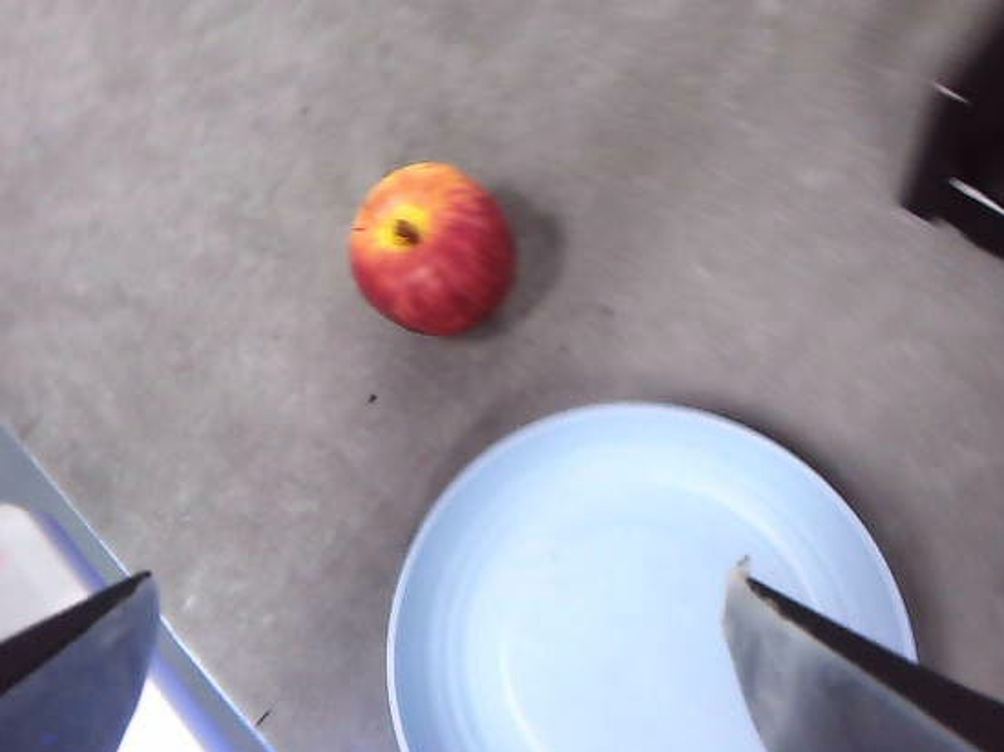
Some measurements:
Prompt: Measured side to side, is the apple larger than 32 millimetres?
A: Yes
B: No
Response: A: Yes

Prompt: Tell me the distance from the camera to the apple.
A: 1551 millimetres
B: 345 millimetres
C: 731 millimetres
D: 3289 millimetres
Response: B: 345 millimetres

